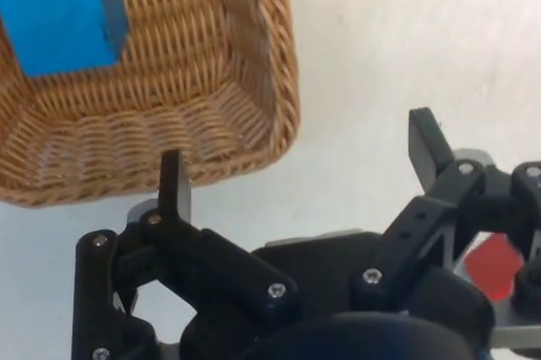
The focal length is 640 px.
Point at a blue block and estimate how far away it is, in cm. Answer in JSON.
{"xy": [63, 18], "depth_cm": 30.6}
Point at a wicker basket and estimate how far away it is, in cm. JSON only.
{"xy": [203, 84], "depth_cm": 38.7}
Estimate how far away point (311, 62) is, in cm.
39.4
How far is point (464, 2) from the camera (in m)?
0.37
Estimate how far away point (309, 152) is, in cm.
43.6
